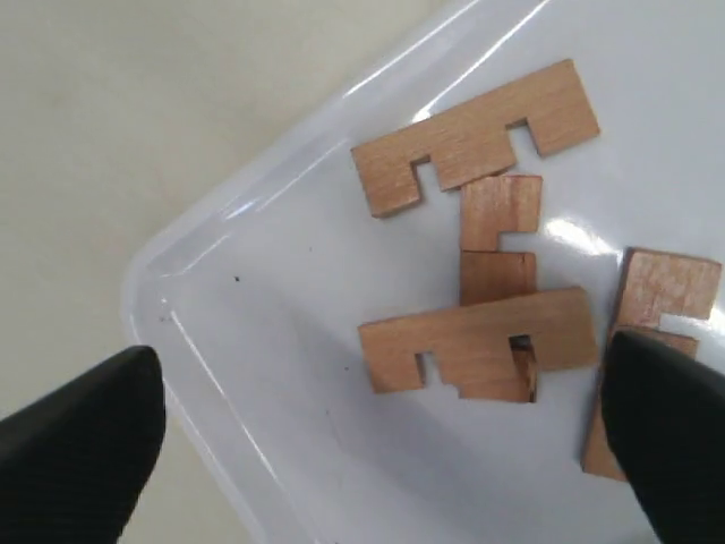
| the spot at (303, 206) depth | 200 mm |
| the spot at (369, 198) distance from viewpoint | 187 mm |
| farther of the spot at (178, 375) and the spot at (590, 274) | The spot at (178, 375) |
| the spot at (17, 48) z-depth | 222 mm |
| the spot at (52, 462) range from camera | 84 mm |
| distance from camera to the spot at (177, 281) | 215 mm |
